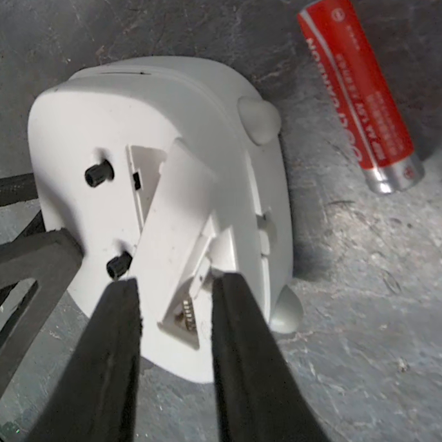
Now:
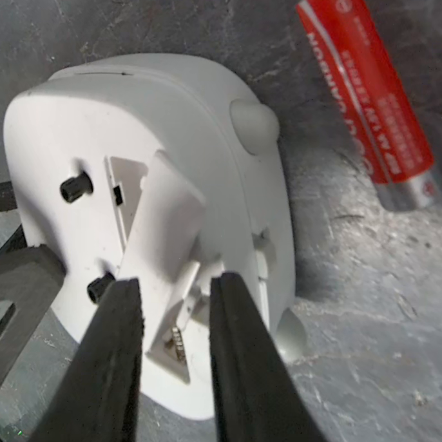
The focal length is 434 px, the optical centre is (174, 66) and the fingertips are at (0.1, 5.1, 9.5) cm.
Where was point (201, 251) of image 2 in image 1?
[212, 228]
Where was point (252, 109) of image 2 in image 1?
[257, 105]
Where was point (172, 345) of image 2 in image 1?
[182, 318]
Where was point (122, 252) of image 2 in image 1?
[139, 232]
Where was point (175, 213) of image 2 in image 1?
[190, 195]
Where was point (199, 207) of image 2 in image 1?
[212, 188]
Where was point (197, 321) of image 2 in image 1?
[207, 292]
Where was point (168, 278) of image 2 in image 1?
[182, 254]
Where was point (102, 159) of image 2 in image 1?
[123, 148]
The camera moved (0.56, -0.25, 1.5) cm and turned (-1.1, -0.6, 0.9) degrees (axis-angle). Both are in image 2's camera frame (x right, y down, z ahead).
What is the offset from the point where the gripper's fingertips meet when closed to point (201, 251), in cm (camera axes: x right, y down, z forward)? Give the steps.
In image 1: (212, 228)
Lens distortion: small
Without the rotation = (212, 228) rotated by (1.1, 0.6, -0.9) degrees = (219, 218)
Parallax in y = 218 - 251 = -33 px
Pixels from centre = 218 - 66 = 152 px
Depth = (focal length * move down - pixels from centre * move ahead) / parallax = (434 * (-0.25) - 152 * 1.5) / (-33) = (-108.5 - 228) / (-33) = -336.5 / (-33) = 10.2 cm
Right of the camera ~ 0.6 cm
Down from the camera ~ 4.1 cm
Offset = (right, down, depth) - fingertips = (0.6, 4.1, 10.2) - (0.1, 5.1, 9.5) = (0.5, -1.0, 0.7) cm
Would closing now pinch that exact spot? maybe
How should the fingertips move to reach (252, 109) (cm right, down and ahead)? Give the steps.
In image 1: (257, 105)
Lens distortion: small
Without the rotation = (257, 105) rotated by (1.1, 0.6, -0.9) degrees = (262, 95)
Parallax in y = 95 - 109 = -14 px
Pixels from centre = 95 - 66 = 29 px
Depth = (focal length * move down - pixels from centre * move ahead) / parallax = (434 * (-0.25) - 29 * 1.5) / (-14) = (-108.5 - 43.5) / (-14) = -152 / (-14) = 10.9 cm
Right of the camera = (x - centre x) * depth / focal length = (252 - 174) * 10.9 / 434 = 2.0 cm
Down from the camera = (y - centre y) * depth / focal length = (109 - 66) * 10.9 / 434 = 1.1 cm
Offset = (right, down, depth) - fingertips = (2.0, 1.1, 10.9) - (0.1, 5.1, 9.5) = (1.9, -4.0, 1.4) cm
Would closing now pinch that exact spot? no
